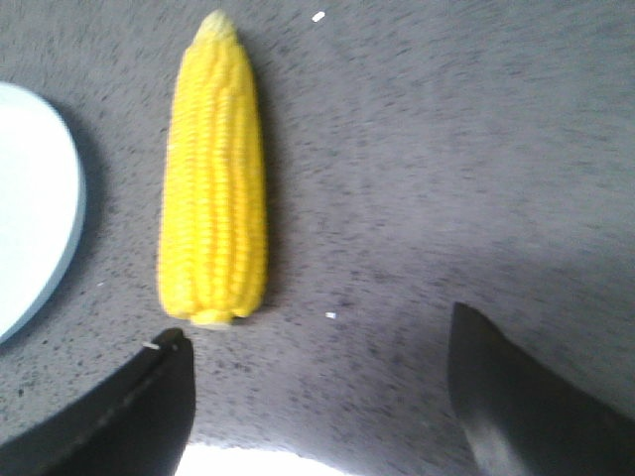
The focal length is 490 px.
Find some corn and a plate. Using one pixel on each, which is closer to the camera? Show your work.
Corn: pixel (212, 242), depth ~ 22.5 cm
Plate: pixel (43, 190), depth ~ 29.6 cm
Compare the depths: 22.5 < 29.6
Closer to the camera: corn
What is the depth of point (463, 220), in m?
0.255
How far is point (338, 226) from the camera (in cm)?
26.5
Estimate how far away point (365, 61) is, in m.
0.299
